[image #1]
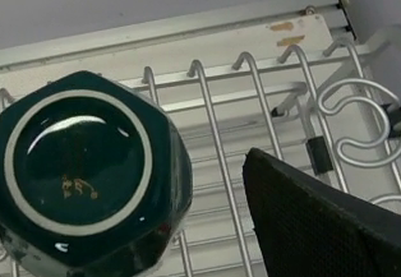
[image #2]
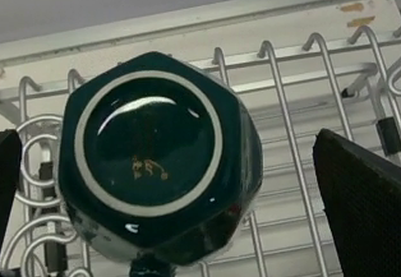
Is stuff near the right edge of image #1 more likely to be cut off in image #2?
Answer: Yes
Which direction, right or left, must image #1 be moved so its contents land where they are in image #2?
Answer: Right
